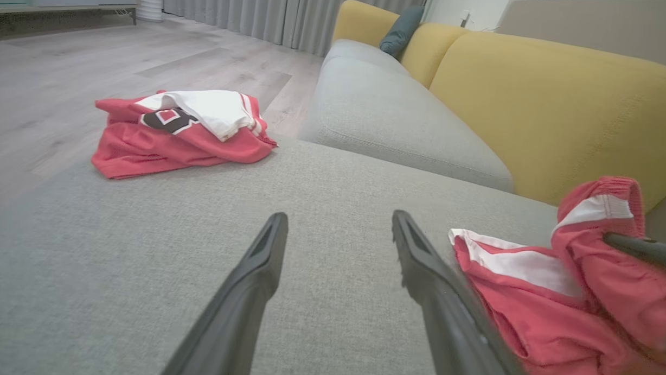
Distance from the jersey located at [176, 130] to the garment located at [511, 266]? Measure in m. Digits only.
0.35
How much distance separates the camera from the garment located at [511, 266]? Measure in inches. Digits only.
9
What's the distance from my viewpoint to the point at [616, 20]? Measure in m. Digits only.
0.85
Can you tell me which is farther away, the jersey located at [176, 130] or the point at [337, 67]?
point at [337, 67]
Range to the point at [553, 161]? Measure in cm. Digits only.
62
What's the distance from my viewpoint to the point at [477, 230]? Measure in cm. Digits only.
31
